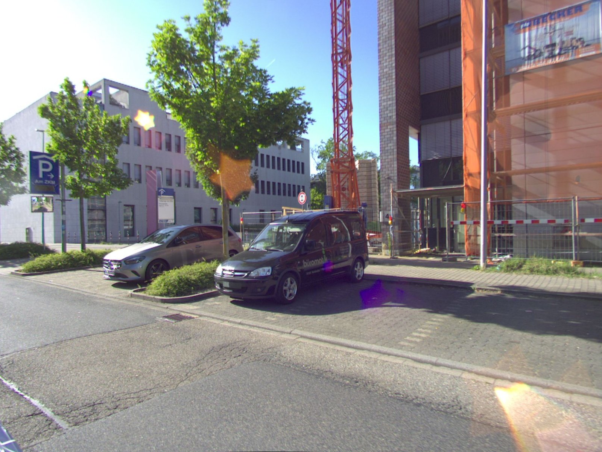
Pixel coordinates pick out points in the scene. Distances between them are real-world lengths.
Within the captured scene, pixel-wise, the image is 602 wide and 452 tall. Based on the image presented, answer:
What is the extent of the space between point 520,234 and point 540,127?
4835mm

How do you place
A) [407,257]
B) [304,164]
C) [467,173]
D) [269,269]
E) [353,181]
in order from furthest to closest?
[304,164], [353,181], [467,173], [407,257], [269,269]

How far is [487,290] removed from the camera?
7.95 metres

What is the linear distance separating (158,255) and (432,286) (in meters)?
6.87

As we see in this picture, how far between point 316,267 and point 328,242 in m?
1.65

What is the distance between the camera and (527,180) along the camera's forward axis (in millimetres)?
13334

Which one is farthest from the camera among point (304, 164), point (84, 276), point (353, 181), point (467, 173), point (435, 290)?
point (304, 164)

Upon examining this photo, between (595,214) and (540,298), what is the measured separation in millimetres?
7166

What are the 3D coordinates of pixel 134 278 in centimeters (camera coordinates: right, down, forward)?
(-428, 132, 940)

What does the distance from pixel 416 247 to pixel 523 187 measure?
4941 millimetres

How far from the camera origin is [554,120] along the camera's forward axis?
42.3 ft

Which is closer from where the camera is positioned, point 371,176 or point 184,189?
point 371,176

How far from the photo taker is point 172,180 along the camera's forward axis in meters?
49.3

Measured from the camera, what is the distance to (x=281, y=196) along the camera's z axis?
68445mm

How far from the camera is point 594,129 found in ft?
40.3

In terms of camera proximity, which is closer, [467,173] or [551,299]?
[551,299]

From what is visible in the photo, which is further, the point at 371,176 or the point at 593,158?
the point at 371,176

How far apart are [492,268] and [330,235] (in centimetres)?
485

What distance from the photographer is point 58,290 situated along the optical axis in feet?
31.2

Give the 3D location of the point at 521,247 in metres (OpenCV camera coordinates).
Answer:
(7.52, 0.71, 13.46)

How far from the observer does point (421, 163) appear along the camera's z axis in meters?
18.4

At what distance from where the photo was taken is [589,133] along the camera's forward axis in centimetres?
1238

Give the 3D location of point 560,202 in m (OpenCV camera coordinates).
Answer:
(8.36, -0.75, 12.82)
